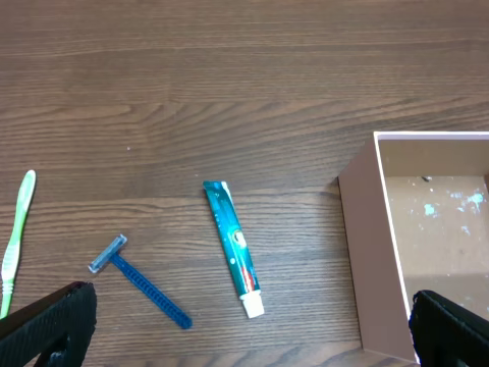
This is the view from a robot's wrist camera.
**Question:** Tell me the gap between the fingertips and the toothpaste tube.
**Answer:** About 23.5 centimeters.

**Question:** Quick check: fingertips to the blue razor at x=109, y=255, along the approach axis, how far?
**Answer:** About 19.3 centimeters.

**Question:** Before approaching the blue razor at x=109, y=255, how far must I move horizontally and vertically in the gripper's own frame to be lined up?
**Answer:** Left: 14.2 centimeters, then down: 13.6 centimeters.

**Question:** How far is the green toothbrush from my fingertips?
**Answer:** About 33.4 centimeters.

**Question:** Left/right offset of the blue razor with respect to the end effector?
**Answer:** Left: 14.2 centimeters.

